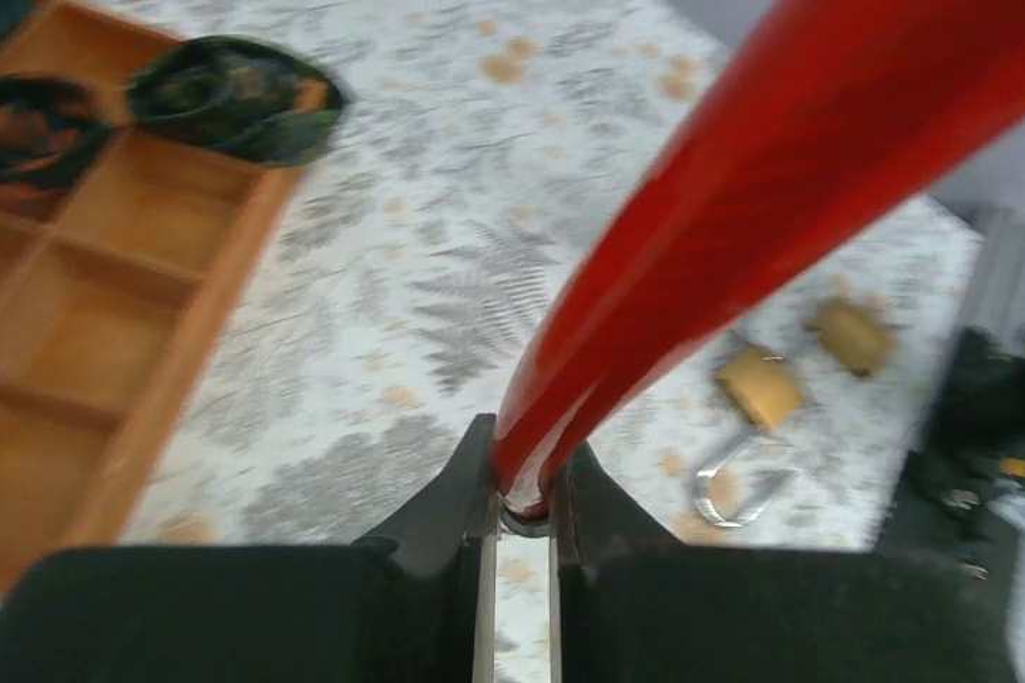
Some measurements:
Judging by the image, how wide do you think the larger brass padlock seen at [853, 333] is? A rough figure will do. 7cm
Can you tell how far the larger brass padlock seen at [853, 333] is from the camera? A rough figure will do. 50cm
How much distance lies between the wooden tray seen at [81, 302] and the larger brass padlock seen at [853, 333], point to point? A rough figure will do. 55cm
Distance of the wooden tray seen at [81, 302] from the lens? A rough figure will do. 36cm
